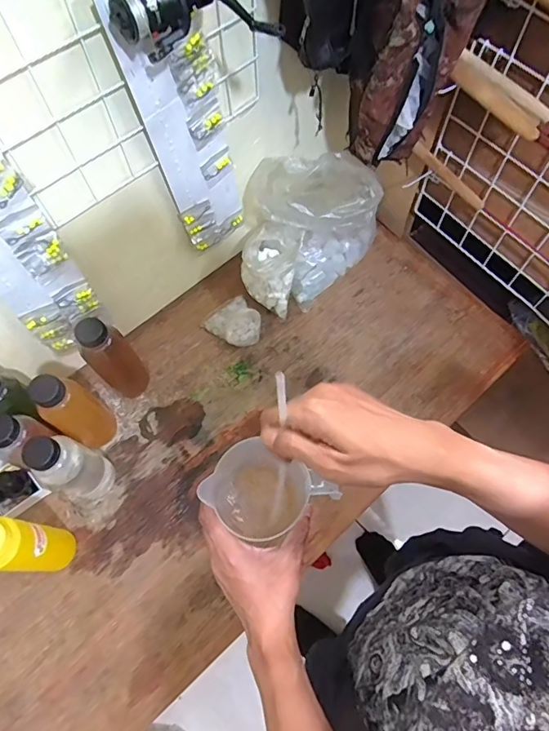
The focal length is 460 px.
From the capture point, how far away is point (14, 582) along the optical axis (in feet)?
2.222

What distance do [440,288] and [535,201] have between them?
20.5 cm

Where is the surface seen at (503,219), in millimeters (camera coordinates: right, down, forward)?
(377, -240, 763)

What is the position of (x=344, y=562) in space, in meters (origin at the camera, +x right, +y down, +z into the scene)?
(0.202, 0.570, 1.340)

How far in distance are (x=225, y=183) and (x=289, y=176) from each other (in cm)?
14.5

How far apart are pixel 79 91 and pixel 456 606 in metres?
0.620

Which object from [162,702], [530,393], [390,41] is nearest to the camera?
[390,41]

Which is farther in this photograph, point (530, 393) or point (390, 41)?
point (530, 393)

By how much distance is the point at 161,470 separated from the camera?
73.7cm

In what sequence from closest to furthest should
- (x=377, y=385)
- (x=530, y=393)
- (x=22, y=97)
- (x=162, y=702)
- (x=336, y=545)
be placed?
(x=22, y=97), (x=162, y=702), (x=377, y=385), (x=530, y=393), (x=336, y=545)

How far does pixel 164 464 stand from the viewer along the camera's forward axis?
0.742 metres

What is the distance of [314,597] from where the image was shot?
1.294 m

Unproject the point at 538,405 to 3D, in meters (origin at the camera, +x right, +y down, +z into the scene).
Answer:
(0.541, 0.081, 0.949)

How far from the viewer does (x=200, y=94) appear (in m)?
0.551

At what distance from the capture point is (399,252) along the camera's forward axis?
887 millimetres

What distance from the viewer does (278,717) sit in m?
0.400

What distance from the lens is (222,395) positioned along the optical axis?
78.6 cm

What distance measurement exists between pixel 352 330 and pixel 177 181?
38.5 cm

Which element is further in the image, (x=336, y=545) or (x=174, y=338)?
(x=336, y=545)

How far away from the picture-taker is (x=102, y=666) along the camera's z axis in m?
0.628

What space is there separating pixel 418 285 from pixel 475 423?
1.442 feet

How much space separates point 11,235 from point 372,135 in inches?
19.81

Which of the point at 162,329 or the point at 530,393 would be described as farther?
the point at 530,393
